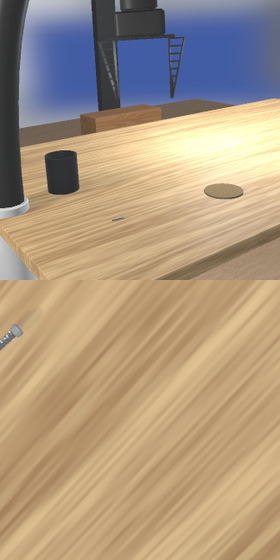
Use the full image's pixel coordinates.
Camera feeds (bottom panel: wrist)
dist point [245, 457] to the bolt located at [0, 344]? 13.7 centimeters
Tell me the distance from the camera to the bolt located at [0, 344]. 36.3 centimeters
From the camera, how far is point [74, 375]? 37.3 centimeters
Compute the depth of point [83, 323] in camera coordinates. 36.7 centimeters
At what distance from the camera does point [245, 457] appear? 38.8 centimeters
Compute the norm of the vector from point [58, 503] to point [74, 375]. 6.9 centimeters
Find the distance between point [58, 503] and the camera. 39.0 centimeters
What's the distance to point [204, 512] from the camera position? 39.5 centimeters
